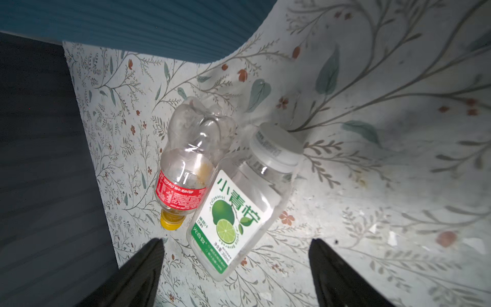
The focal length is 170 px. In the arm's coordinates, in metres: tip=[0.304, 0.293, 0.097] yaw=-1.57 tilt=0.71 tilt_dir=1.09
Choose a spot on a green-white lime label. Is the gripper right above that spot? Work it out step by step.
Green-white lime label: pixel (239, 202)
Where the gripper would land: (271, 212)
Offset right in the picture ~ -0.026 m
Offset up in the picture ~ 0.003 m
Picture right, in the arm's axes = (cos(yaw), sin(yaw)) = (cos(-1.57), sin(-1.57)) = (0.001, -1.000)
Picture up, in the arm's axes = (-sin(yaw), cos(yaw)) = (1.000, 0.001)
Move = offset right * picture right + offset up * picture up = -0.026 * (0.001, -1.000) + 0.003 * (1.000, 0.001) = (0.003, 0.026) m
Goal = tip + move = (0.304, 0.293) + (0.003, 0.026) = (0.307, 0.319) m
Length of the move = sqrt(0.003**2 + 0.026**2) = 0.026 m
Lined up (within 0.02 m)? 0.026 >= 0.02, so no
